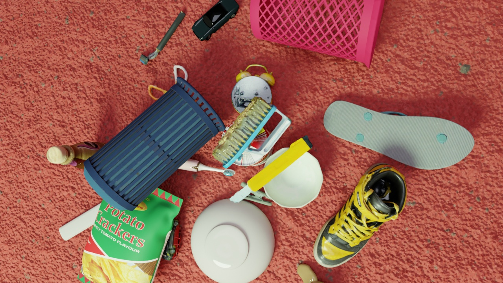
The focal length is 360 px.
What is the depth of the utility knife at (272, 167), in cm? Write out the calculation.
Edge pixels: (232, 201), (309, 139)
Physical span across the view ≈ 18.6 cm
Apparent span = √((309 − 232)² + (201 − 139)²) = 99 px
Distance = focal length × physical span ÷ apparent span = 360 × 18.6 ÷ 99 = 67.6 cm
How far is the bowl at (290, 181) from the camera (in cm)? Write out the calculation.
Edge pixels: (288, 147), (288, 207)
Physical span across the view ≈ 11.9 cm
Apparent span = 207 − 147 = 60 px
Distance = focal length × physical span ÷ apparent span = 360 × 11.9 ÷ 60 = 71.4 cm
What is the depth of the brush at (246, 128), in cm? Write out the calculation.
Edge pixels: (274, 105), (224, 167)
Physical span across the view ≈ 13.7 cm
Apparent span = √((274 − 224)² + (167 − 105)²) = 80 px
Distance = focal length × physical span ÷ apparent span = 360 × 13.7 ÷ 80 = 61.6 cm
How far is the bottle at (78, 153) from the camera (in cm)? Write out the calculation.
Edge pixels: (48, 149), (99, 149)
Physical span across the view ≈ 10.5 cm
Apparent span = 99 − 48 = 51 px
Distance = focal length × physical span ÷ apparent span = 360 × 10.5 ÷ 51 = 74.1 cm
